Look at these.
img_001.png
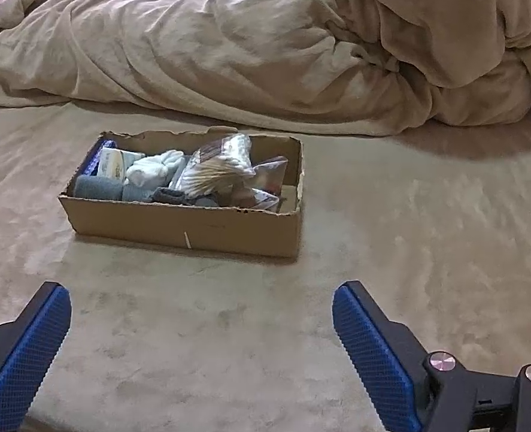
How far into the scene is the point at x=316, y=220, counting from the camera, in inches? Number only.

16.9

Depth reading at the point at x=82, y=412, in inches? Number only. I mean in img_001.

10.9

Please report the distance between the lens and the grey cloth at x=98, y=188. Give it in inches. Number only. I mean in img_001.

13.8

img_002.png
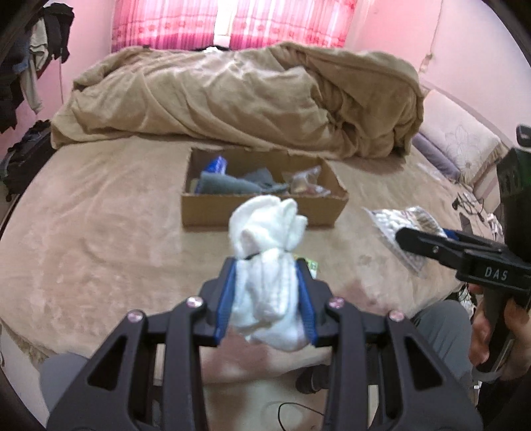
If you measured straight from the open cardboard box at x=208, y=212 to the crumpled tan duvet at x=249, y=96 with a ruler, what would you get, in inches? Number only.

12.6

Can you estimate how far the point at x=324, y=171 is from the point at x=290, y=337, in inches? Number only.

13.5

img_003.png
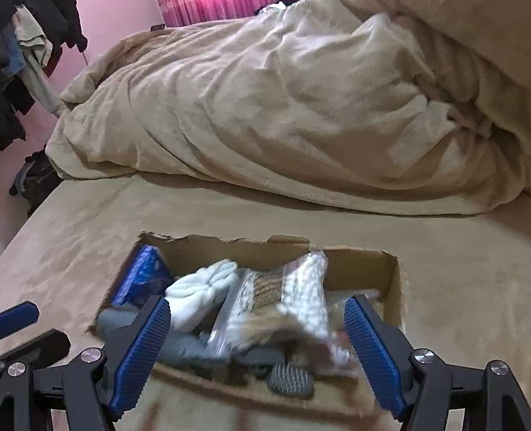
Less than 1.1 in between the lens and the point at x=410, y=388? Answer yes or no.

No.

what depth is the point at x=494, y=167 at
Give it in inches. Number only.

11.4

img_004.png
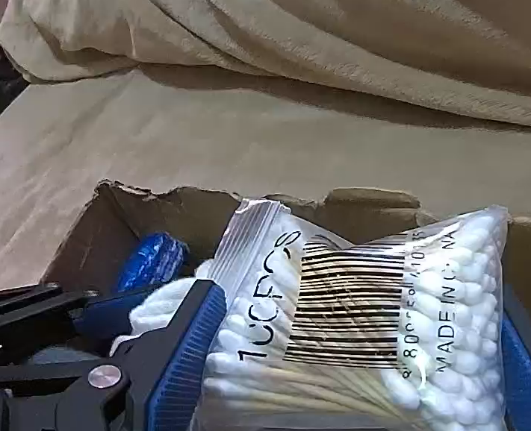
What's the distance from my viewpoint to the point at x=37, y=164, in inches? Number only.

17.8

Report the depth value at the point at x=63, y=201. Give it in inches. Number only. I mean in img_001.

13.8

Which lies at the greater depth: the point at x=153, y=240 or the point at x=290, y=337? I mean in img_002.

point at x=153, y=240

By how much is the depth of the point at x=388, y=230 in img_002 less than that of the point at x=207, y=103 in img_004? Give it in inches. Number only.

9.2

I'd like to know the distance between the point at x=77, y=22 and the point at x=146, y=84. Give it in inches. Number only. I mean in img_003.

56.6

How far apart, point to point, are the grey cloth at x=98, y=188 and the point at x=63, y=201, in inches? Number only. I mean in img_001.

1.8

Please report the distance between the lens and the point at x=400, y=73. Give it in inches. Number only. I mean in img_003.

10.3

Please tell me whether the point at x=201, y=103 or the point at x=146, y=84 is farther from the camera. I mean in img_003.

point at x=146, y=84

